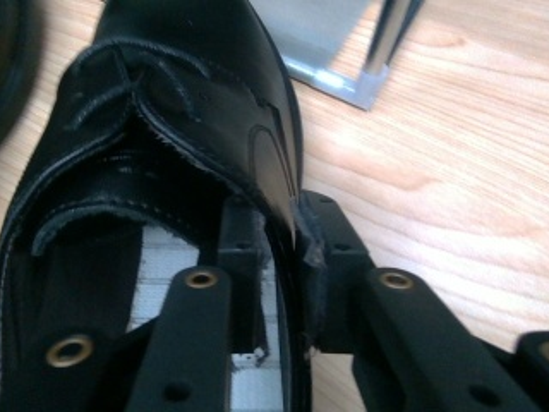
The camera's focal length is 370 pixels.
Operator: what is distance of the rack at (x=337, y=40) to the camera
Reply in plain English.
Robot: 9.1 in, roughly.
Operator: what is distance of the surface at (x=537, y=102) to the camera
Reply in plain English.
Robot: 8.6 in, roughly.
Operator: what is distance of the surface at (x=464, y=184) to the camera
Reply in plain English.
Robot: 7.9 in, roughly.
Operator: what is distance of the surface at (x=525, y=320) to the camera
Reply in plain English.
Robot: 6.9 in, roughly.
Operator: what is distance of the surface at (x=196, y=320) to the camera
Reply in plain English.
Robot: 2.4 in, roughly.
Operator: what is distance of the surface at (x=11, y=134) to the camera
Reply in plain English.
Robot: 8.0 in, roughly.
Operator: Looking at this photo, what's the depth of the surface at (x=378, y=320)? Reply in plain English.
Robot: 2.7 in.
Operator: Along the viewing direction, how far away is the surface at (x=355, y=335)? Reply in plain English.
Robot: Around 3.1 in.
